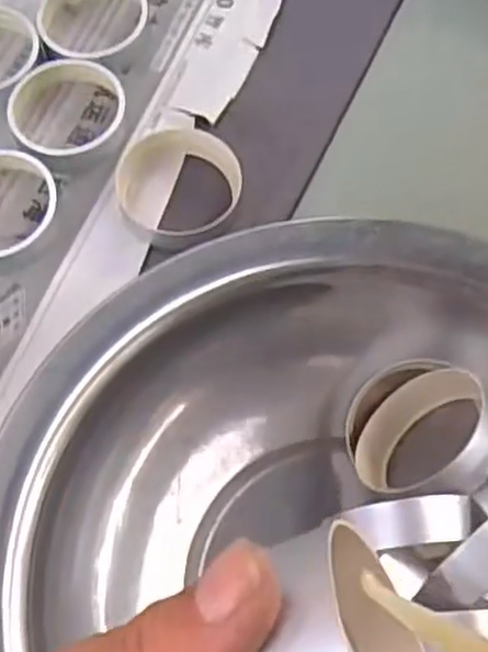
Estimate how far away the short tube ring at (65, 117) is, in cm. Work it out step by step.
Edge pixels: (6, 110), (126, 110)
Actual size ≈ 6.7 cm
Size in pixels = 126 − 6 = 120 px
Focal length ≈ 780 px
Distance = focal length × actual size ÷ size in pixels = 780 × 6.7 ÷ 120 = 43.5 cm
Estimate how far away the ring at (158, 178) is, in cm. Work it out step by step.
Edge pixels: (114, 186), (243, 186)
Actual size ≈ 7.0 cm
Size in pixels = 243 − 114 = 129 px
Distance = focal length × actual size ÷ size in pixels = 780 × 7.0 ÷ 129 = 42.3 cm
